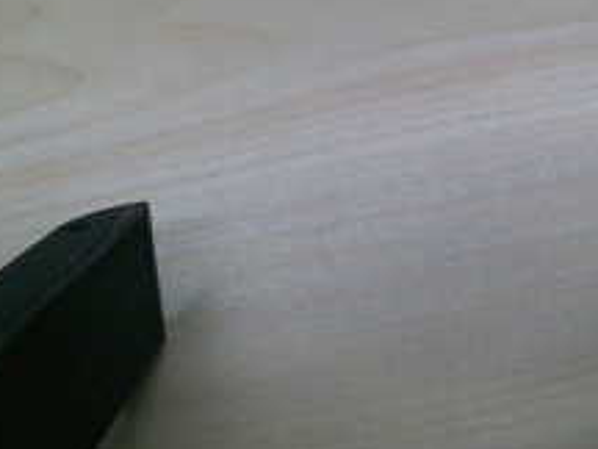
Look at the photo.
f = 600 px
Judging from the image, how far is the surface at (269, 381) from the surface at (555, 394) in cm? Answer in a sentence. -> Measured point to point, the surface at (269, 381) and the surface at (555, 394) are 4.7 cm apart.
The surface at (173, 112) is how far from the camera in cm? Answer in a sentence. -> The picture puts the surface at (173, 112) at a depth of 12.7 cm.
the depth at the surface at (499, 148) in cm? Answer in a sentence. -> Along the camera's viewing axis, the surface at (499, 148) is 11.3 cm out.
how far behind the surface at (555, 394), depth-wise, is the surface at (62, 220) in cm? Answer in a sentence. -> Behind the surface at (555, 394), at a greater camera distance, sits the surface at (62, 220), by 2.6 cm.
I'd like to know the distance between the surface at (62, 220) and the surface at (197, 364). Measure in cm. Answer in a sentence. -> Taking depth into account, the surface at (62, 220) and the surface at (197, 364) are 3.9 cm apart.
